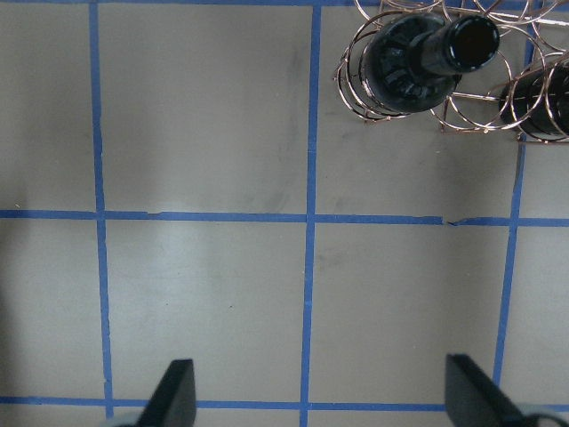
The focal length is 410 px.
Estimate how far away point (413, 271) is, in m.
0.49
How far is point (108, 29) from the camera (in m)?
0.45
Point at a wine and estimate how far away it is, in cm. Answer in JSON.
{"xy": [415, 60], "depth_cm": 26.2}
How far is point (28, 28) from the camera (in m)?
0.45
